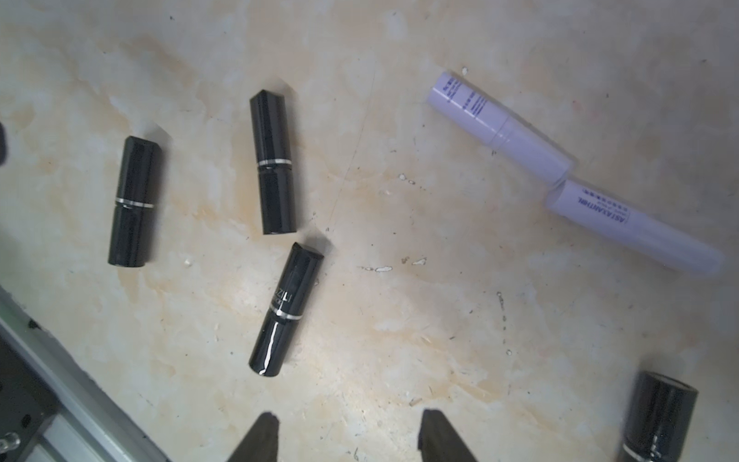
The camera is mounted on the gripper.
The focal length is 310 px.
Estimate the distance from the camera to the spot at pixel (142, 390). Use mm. 199 mm
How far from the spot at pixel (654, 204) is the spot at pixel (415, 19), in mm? 159 mm
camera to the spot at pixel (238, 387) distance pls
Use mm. 194 mm
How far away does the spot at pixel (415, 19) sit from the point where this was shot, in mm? 182 mm
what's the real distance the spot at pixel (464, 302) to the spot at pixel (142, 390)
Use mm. 222 mm
